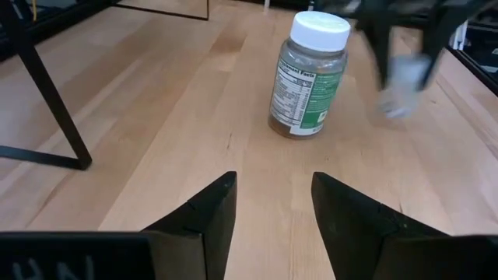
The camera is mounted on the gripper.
[request] Where's the label @ (x=305, y=89) relative to the claw, left or right?
[reply] right
[request] The white cap @ (x=320, y=29) is to the right of the end effector, true? Yes or no?
[reply] yes
[request] what in-plane offset gets the end effector aligned with the thin black leg @ (x=35, y=72) in the wrist cam view
Report lengths in m.
[reply] 0.143 left, 0.044 up
[request] Tell me how much farther the gripper must advance to line up with the white cap @ (x=320, y=29). Report lengths in m.
[reply] 0.123
[request] How far must the jaws travel forward to reach the level of the label @ (x=305, y=89)? Report lengths in m.
[reply] 0.135
[request] How far in the gripper's pointing direction does the thin black leg @ (x=35, y=72) lie beyond the fingertips? Report lengths in m.
[reply] 0.061
